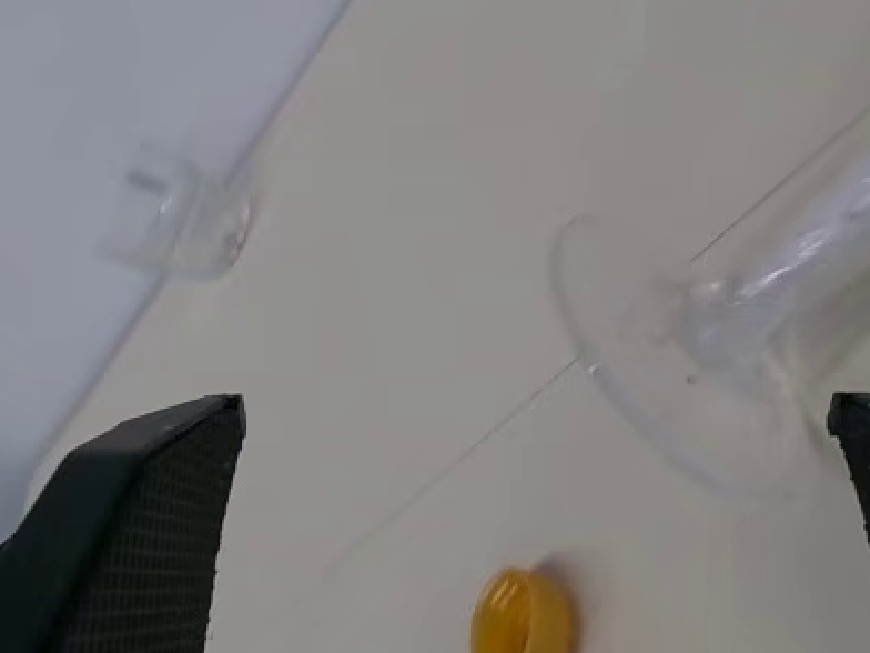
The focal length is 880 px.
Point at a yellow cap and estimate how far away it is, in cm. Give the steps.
Location: (527, 620)
Edges: (471, 631), (575, 631)
Size in pixels = 575 − 471 = 104 px
True size ≈ 2.8 cm
Distance from the camera = focal length × true size ÷ size in pixels = 880 × 2.8 ÷ 104 = 23.7 cm
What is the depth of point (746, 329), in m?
0.206
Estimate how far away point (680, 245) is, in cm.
24.0
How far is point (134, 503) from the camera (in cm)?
6.9
